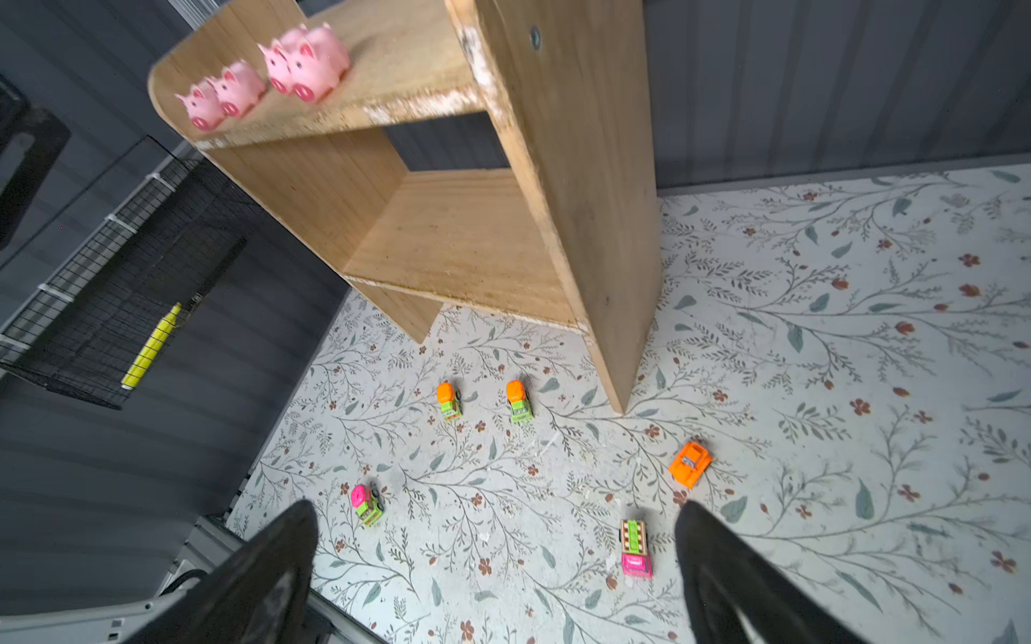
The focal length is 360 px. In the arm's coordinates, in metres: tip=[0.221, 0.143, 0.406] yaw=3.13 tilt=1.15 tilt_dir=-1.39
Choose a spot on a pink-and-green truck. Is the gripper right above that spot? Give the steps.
Pink-and-green truck: at (635, 549)
Spot straight below the gripper: (640, 582)
Error right in the picture ≈ 0.004 m
Error up in the picture ≈ 0.025 m
Picture right, in the arm's axes = (cos(yaw), sin(yaw)) = (cos(3.13), sin(3.13)) = (-1.000, 0.012)
Picture up, in the arm's axes = (-sin(yaw), cos(yaw)) = (-0.012, -1.000)
Move = error right × picture right + error up × picture up = 0.004 × (-1.000, 0.012) + 0.025 × (-0.012, -1.000) = (-0.004, -0.025) m
New position = tip + move = (0.221, 0.143) + (-0.004, -0.025) = (0.217, 0.118) m
Distance to move = √((-0.004)² + (-0.025)²) = 0.025 m
Lined up (within 0.02 m)? 0.025 ≥ 0.02, so no
